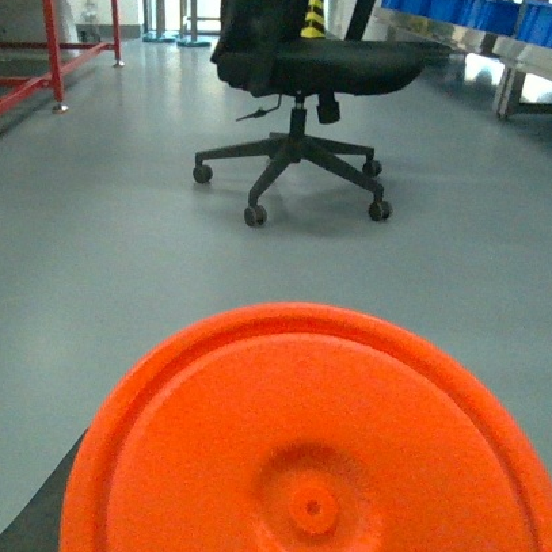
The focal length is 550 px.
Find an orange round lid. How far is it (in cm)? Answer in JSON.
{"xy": [319, 472], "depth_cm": 6.8}
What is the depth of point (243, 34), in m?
1.502
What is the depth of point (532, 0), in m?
2.239
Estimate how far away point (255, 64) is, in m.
1.400
